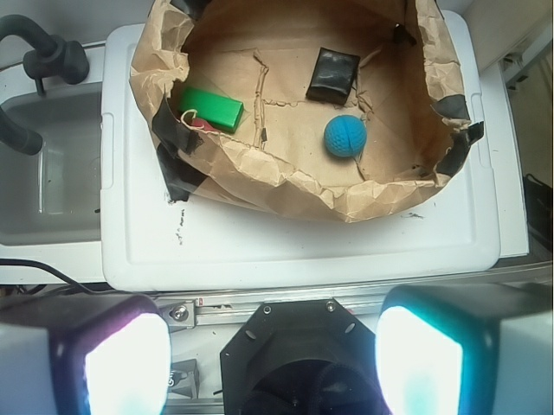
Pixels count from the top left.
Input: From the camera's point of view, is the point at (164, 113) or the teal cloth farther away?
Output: Not in view
Input: Point to a blue ball.
Output: (345, 135)
Input: What's the distance to the point at (277, 224) from the camera position? Round it. Write numbers in words.
Output: Twenty-nine centimetres
